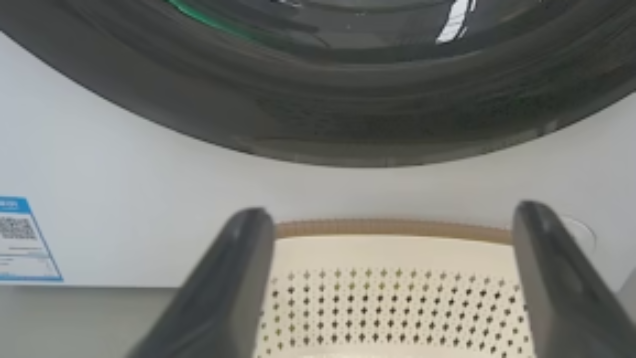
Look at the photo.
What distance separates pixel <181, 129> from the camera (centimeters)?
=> Approx. 38.6 cm.
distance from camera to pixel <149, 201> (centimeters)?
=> Approx. 50.6 cm.
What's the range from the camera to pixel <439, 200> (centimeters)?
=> Approx. 48.5 cm.
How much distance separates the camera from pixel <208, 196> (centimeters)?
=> Approx. 49.7 cm.
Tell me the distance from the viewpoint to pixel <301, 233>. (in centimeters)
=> Approx. 48.7 cm.
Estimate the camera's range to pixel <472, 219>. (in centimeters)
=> Approx. 50.0 cm.
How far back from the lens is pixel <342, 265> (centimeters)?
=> Approx. 50.3 cm.
